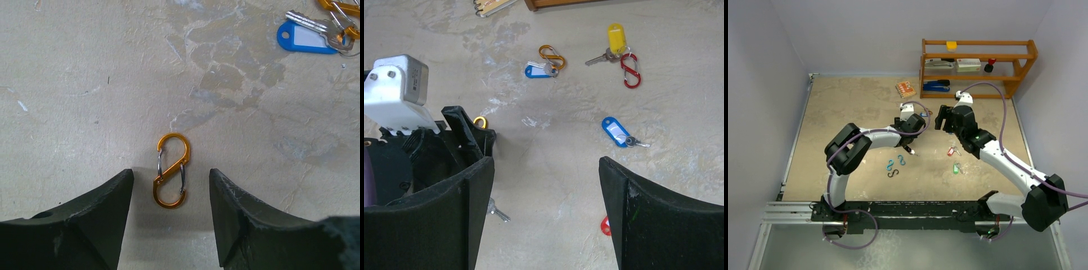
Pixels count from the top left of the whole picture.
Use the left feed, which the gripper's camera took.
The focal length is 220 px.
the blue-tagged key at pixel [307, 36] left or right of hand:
right
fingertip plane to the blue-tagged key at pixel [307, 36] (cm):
7
